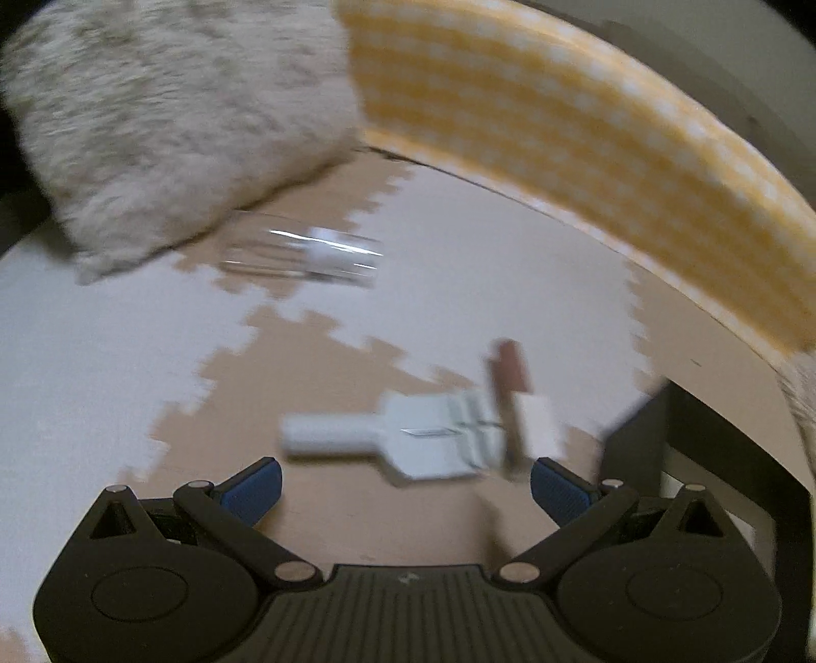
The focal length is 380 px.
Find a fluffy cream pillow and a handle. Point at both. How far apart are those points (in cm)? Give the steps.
Fluffy cream pillow: at (159, 116), depth ≈ 17.4 cm
Handle: at (304, 433), depth ≈ 16.9 cm
Gap in the image plane ≈ 23.7 cm
Depth gap = 17.4 - 16.9 = 0.5 cm
Distance = √(gap in the image plane² + depth gap²) = √(23.7² + 0.5²) = 23.7 cm
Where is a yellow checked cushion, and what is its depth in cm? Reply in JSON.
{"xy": [494, 93], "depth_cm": 31.1}
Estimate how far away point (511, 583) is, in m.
0.058
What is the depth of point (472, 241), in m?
0.332
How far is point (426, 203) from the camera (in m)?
0.358
